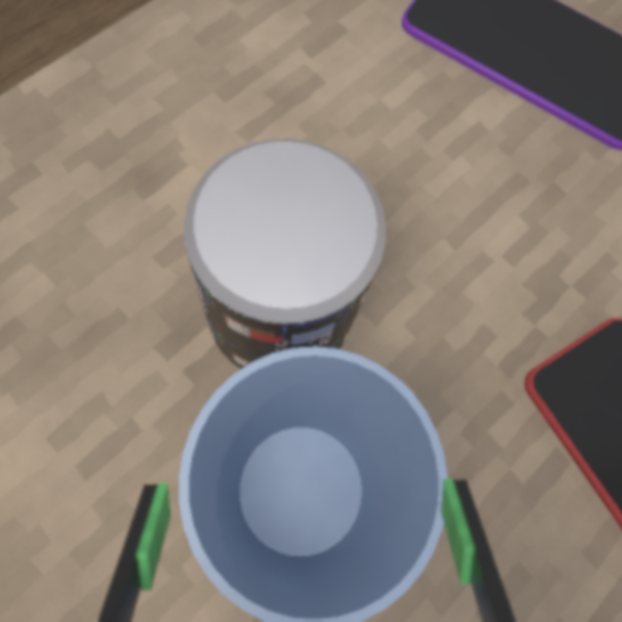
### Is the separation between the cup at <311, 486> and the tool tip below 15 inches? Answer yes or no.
yes

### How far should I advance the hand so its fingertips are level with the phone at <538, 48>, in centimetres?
Estimated 30.2 centimetres.

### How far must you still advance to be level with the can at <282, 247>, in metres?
0.101 metres forward.

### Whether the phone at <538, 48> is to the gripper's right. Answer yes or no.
yes

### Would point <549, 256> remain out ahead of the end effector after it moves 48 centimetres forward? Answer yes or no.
no

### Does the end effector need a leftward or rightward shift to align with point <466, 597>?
Right.

